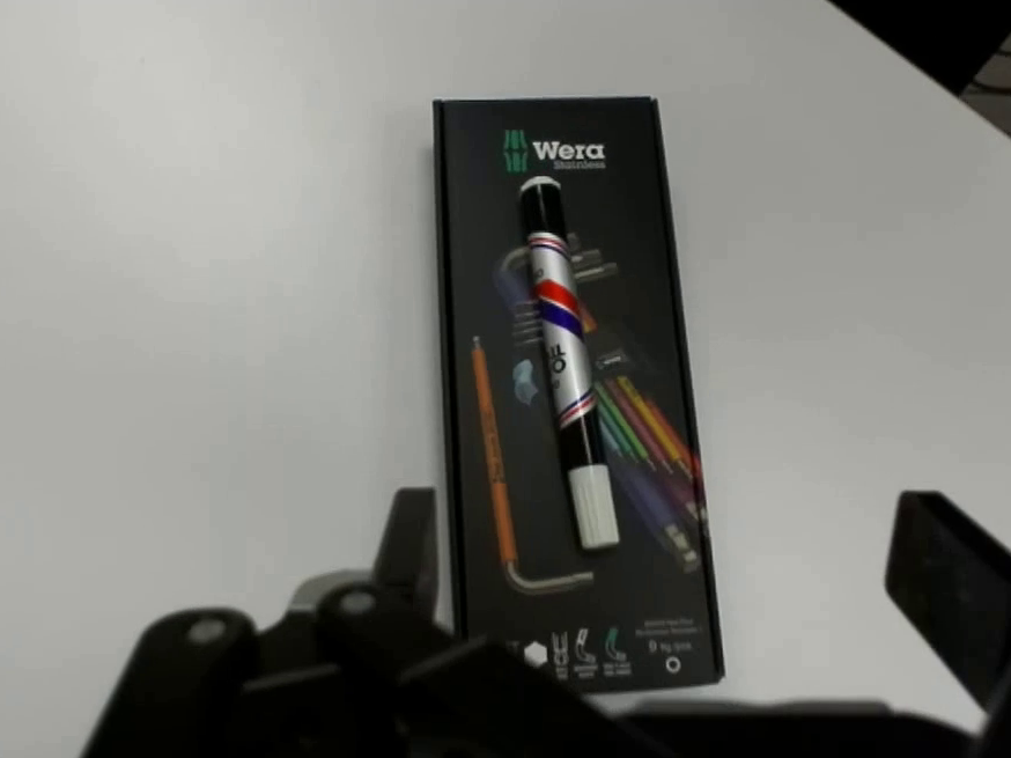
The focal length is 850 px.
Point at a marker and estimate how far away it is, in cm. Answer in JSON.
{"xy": [569, 368], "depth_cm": 32.0}
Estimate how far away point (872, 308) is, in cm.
38.2
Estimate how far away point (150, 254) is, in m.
0.363
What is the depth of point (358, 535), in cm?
34.0
